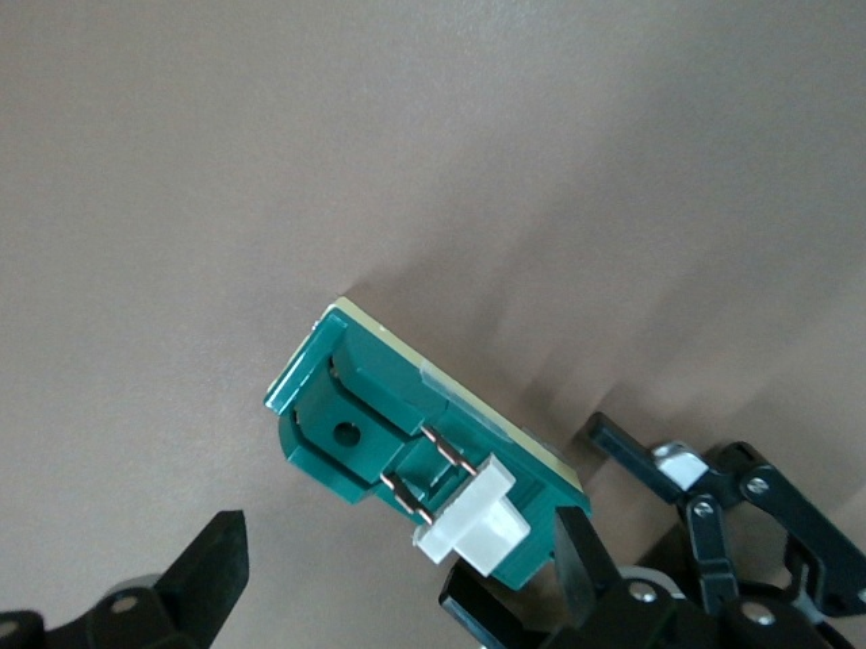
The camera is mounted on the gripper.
1. Give the distance from the end effector fingertips to the handle at pixel 467,527.
2.2 centimeters
